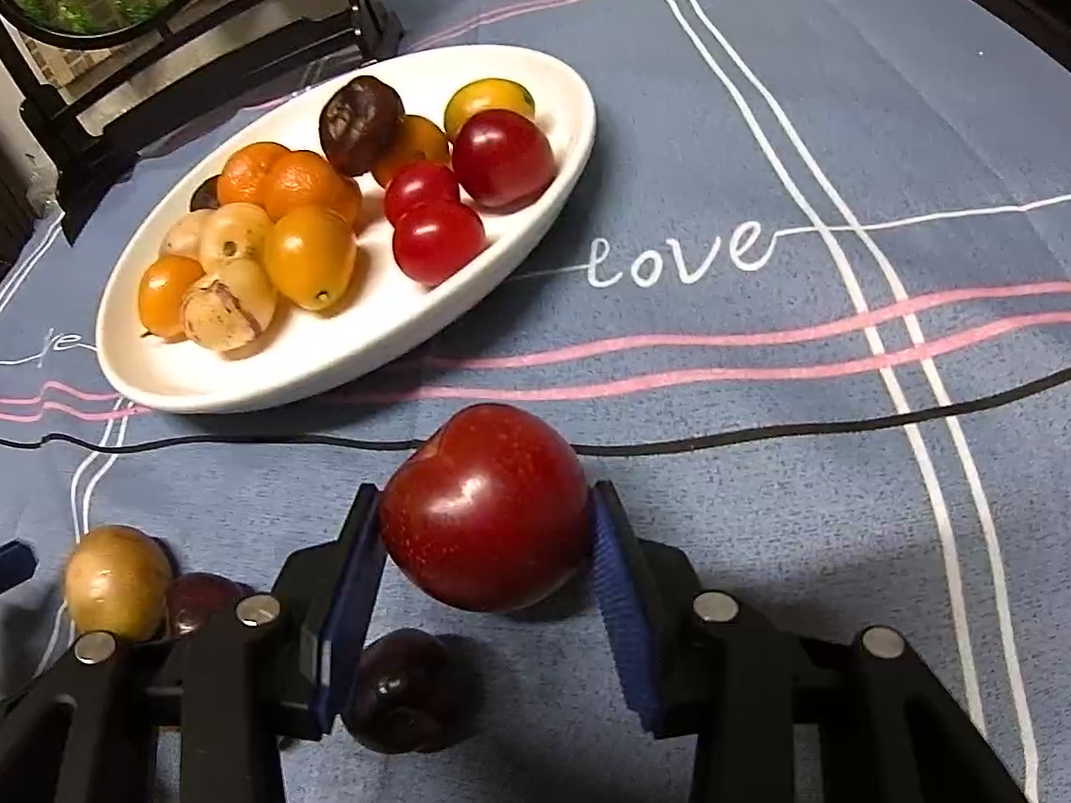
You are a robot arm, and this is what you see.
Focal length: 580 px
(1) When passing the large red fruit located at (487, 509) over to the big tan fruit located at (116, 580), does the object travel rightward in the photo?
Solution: no
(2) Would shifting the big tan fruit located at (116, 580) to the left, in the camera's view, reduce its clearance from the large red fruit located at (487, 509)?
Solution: no
